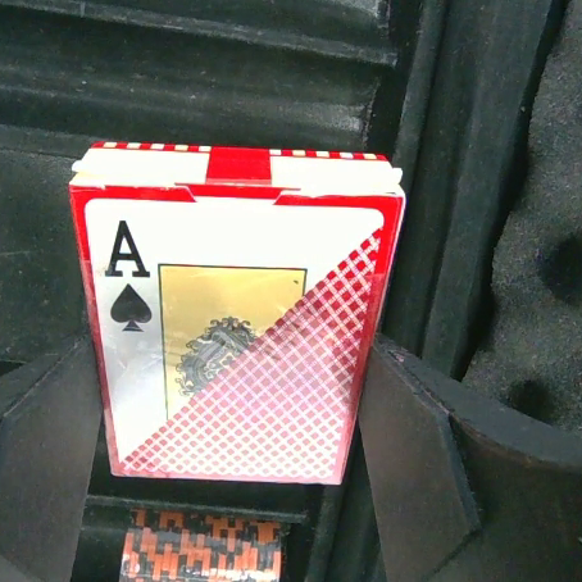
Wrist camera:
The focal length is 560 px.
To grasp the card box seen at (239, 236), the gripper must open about 6 cm.
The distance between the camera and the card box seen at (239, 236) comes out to 11 cm.
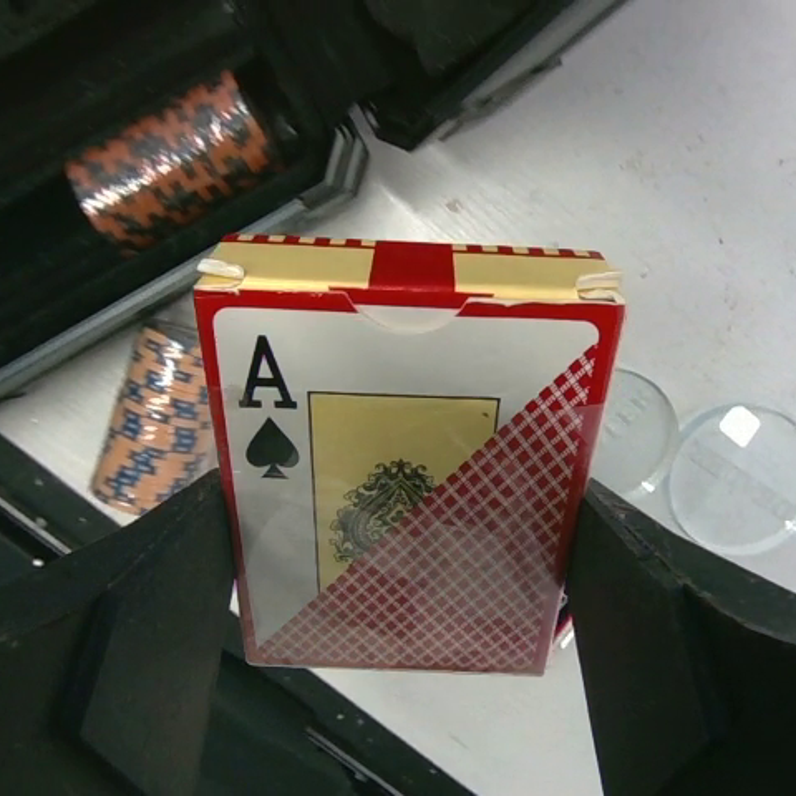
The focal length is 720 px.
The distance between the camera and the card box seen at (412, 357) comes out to 11 cm.
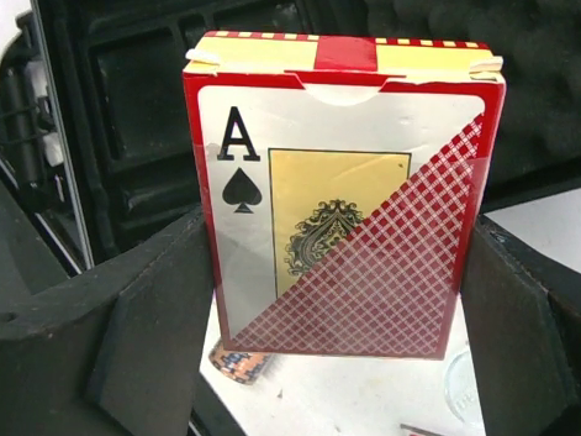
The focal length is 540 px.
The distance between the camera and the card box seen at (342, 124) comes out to 11 cm.
